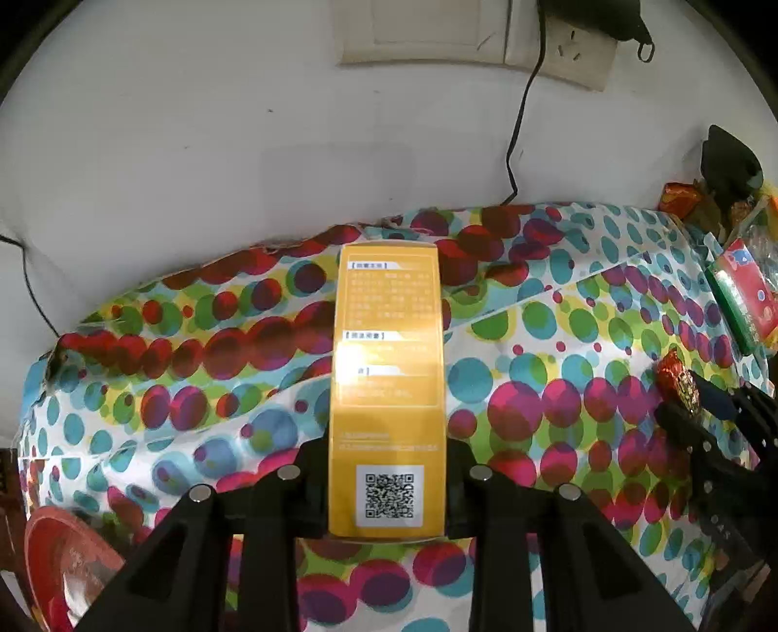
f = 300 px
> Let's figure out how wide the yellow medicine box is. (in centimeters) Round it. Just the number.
3
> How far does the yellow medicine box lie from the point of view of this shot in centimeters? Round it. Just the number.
8
